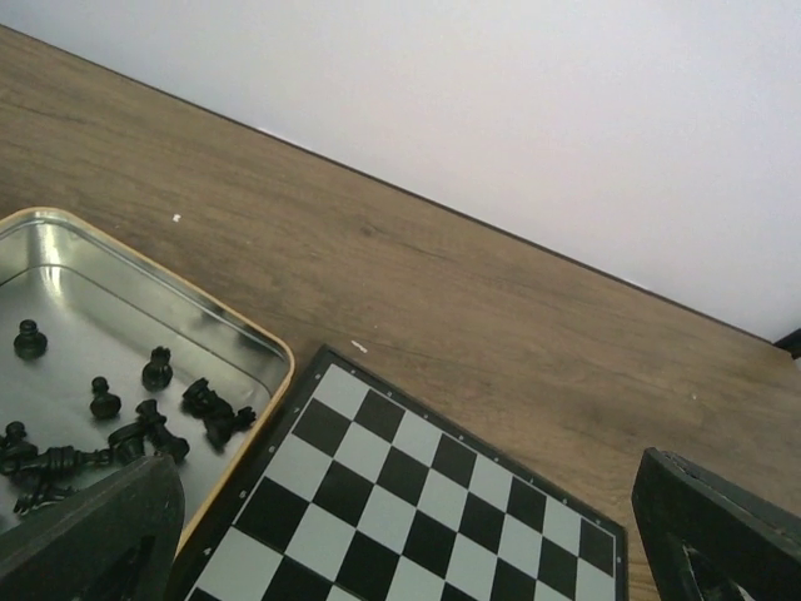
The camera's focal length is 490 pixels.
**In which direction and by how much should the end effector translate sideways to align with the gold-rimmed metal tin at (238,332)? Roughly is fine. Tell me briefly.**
Estimate: 106 millimetres to the left.

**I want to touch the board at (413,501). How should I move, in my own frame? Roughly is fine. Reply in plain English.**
5 millimetres to the right, 178 millimetres down and 163 millimetres forward to reach the board.

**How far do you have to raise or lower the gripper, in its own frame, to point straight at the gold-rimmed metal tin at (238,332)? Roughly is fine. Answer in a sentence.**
The up/down offset of the gold-rimmed metal tin at (238,332) from the tool axis, in the end effector's frame, is 74 millimetres down.

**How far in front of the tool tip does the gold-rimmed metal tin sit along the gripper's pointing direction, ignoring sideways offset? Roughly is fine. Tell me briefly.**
200 millimetres or so.

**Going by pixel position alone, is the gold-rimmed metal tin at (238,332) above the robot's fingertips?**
Yes.

